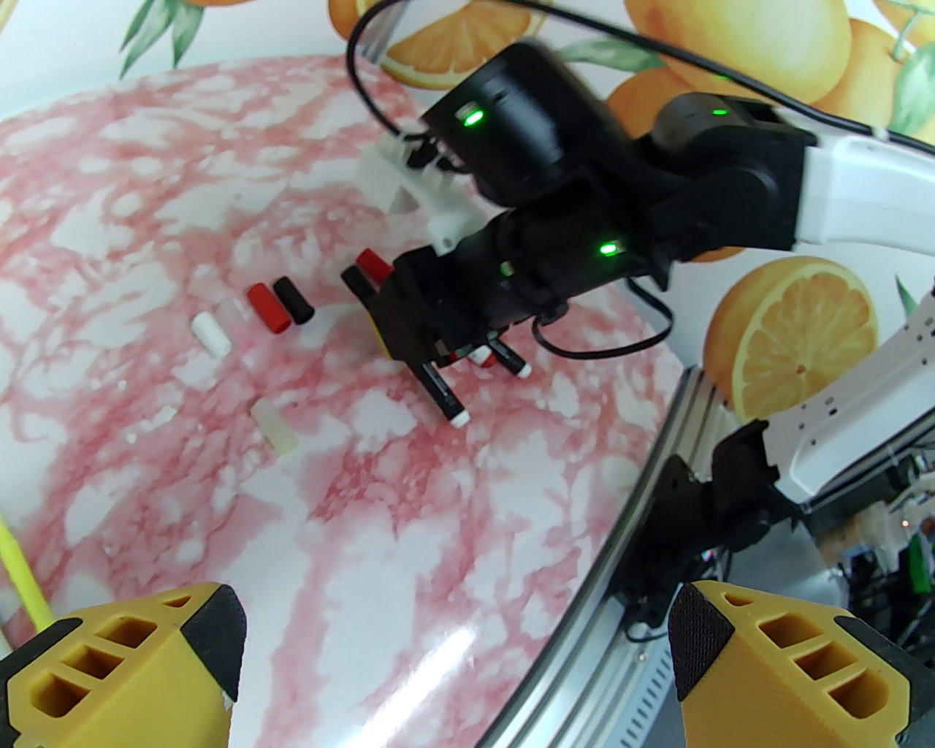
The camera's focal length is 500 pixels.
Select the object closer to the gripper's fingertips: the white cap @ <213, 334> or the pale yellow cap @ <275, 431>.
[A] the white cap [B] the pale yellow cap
[B]
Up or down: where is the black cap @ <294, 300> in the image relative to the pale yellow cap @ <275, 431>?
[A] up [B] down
[A]
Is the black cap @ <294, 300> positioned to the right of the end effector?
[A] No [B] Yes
[A]
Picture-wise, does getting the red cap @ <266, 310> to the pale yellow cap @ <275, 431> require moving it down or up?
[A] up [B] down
[B]
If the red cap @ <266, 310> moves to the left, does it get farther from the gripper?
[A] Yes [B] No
[A]
